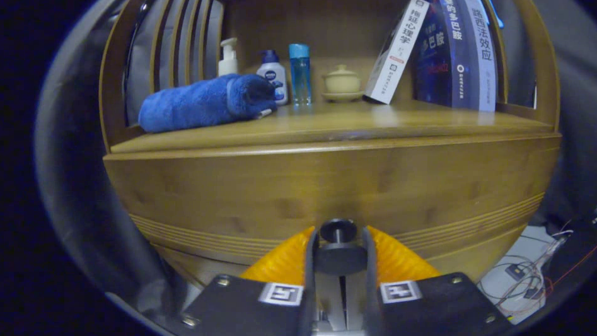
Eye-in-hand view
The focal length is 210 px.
Question: quick q: pixel column 244, row 136 farther from cam than pixel column 316, row 43? Yes or no?
Answer: No.

Question: quick q: pixel column 390, row 195 farther from cam than pixel column 467, row 73? Yes or no?
Answer: No.

Question: quick q: pixel column 284, row 57 farther from cam than pixel column 332, row 223? Yes or no?
Answer: Yes.

Question: Guess how far pixel column 233, row 65 is from the lens. Answer in a sentence.
Answer: The estimated depth of pixel column 233, row 65 from the camera is 0.365 metres.

Question: distance from pixel column 390, row 195 to pixel column 316, row 43? Answer in a sentence.
Answer: Pixel column 390, row 195 and pixel column 316, row 43 are 0.438 metres apart.

Question: Can you estimate how far pixel column 244, row 136 is from pixel column 284, row 57? Answer in a sentence.
Answer: A string stretched from pixel column 284, row 57 to pixel column 244, row 136 would measure 0.379 metres.

